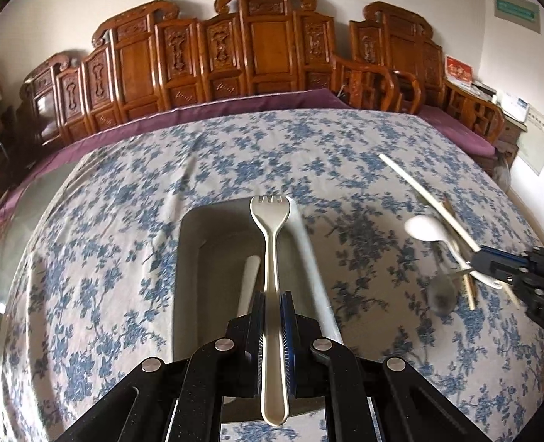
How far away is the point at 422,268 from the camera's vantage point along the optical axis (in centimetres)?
24.6

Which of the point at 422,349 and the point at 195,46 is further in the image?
the point at 195,46

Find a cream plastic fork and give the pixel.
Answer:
[272, 247]

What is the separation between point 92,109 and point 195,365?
1.520m

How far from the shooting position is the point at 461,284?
0.731 ft

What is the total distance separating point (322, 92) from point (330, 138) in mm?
791

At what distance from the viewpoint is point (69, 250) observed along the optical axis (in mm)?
282

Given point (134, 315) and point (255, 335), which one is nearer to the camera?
point (255, 335)

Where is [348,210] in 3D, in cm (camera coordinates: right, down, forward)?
(10.6, -1.6, 31.8)

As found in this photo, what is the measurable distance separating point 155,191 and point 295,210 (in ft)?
0.843

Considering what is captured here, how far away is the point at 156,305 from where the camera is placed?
224 millimetres

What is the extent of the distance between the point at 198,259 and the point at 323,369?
0.218 metres

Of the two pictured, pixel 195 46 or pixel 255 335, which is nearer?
pixel 255 335

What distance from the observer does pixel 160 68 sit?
94.5cm

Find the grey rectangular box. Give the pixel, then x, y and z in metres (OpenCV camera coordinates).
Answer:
(188, 270), at (-0.083, 0.049, 0.224)

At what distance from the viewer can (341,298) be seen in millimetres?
227

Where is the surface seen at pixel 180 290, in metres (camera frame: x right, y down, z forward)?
(-0.080, 0.060, 0.190)

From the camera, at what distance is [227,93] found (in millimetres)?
1091

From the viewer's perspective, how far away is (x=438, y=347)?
0.175 meters
